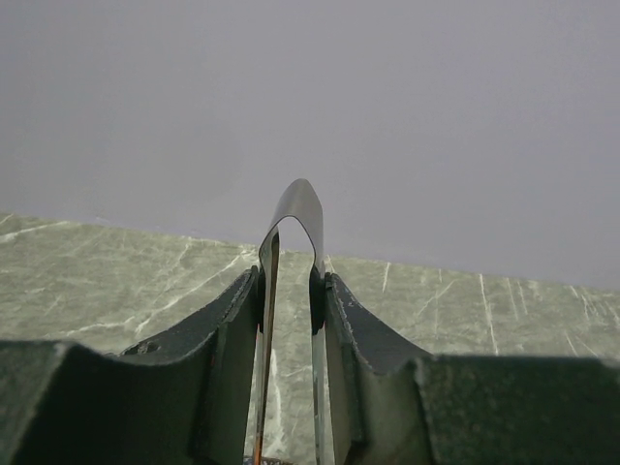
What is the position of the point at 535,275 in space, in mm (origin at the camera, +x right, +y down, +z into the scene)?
(356, 64, 591)

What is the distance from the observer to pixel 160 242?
1.629ft

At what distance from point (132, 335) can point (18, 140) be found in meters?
0.27

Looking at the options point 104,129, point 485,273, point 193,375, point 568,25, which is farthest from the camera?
point 485,273

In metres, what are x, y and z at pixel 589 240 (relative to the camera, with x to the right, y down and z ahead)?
(0.413, 0.008, 0.552)

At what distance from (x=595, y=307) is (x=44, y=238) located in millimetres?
777

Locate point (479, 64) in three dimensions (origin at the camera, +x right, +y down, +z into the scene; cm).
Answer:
(18.1, -18.1, 39.8)

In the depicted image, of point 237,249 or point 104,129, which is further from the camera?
point 237,249

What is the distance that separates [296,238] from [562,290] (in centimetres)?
42.7

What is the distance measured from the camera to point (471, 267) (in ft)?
1.89

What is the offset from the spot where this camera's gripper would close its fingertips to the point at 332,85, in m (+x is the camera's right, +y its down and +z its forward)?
(0.032, -0.179, 0.260)

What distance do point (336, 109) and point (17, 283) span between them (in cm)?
39.5

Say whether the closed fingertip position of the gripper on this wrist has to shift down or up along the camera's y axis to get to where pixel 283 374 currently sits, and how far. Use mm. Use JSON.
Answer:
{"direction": "down", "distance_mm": 124}

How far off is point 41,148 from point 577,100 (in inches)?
24.45

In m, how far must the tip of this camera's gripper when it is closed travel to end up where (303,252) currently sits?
0.39

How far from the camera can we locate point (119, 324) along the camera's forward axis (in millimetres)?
391

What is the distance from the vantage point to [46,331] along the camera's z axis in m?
0.37

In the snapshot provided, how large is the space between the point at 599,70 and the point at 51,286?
63.7cm

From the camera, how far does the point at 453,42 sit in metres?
0.39

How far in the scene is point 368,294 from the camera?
0.50 meters

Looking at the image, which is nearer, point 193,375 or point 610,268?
point 193,375

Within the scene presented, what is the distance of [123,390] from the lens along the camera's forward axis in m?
0.04

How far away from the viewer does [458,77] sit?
0.41 meters

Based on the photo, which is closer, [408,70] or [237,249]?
[408,70]

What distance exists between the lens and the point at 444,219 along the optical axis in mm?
521

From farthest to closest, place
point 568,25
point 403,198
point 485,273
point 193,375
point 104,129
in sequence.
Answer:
point 485,273 > point 403,198 > point 104,129 > point 568,25 > point 193,375

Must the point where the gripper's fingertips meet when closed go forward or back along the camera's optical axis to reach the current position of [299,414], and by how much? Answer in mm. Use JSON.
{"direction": "forward", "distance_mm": 205}
